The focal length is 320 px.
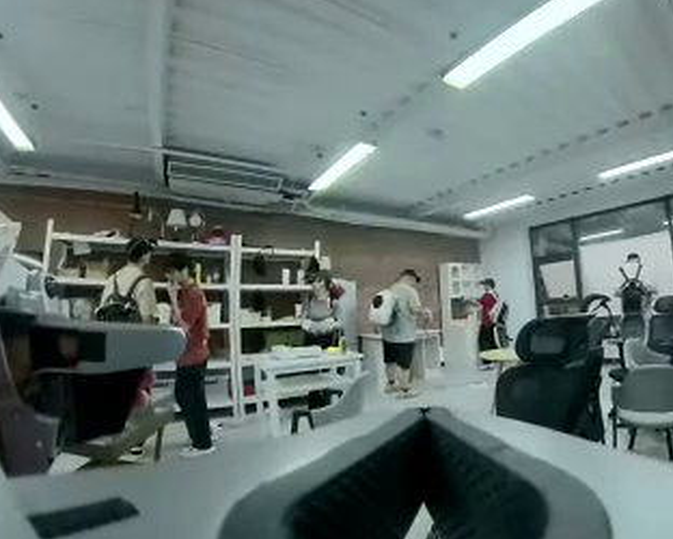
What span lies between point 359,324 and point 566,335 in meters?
4.021

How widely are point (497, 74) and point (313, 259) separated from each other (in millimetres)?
2937

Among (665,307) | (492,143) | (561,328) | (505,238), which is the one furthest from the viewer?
(505,238)

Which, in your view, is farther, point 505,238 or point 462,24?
point 505,238

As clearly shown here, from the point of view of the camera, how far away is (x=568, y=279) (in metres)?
4.166

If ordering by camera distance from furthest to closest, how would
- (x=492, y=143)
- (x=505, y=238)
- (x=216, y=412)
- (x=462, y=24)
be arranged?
(x=505, y=238), (x=216, y=412), (x=492, y=143), (x=462, y=24)

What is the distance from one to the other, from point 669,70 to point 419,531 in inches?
144.71

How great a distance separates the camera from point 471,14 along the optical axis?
152.5 centimetres

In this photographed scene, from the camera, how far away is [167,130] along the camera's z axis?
123.91 inches

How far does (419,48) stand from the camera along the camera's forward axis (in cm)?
190.2

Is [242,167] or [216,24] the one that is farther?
[242,167]

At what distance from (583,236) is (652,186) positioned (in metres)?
1.306

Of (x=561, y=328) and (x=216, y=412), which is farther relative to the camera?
(x=216, y=412)

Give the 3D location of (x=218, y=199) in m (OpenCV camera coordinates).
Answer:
(-1.567, -0.898, 4.315)

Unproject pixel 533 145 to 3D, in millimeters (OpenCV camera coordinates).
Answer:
(2153, -1416, 3020)

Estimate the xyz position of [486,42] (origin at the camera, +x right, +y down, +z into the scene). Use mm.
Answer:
(725, -1216, 1355)

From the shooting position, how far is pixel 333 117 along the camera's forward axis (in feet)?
9.482

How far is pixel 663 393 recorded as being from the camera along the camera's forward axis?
1040 millimetres

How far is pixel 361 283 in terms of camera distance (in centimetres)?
493.4

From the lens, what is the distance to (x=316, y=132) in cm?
319.1

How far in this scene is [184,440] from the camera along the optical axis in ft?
9.274

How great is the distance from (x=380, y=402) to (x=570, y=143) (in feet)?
12.660

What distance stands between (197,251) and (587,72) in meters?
4.261
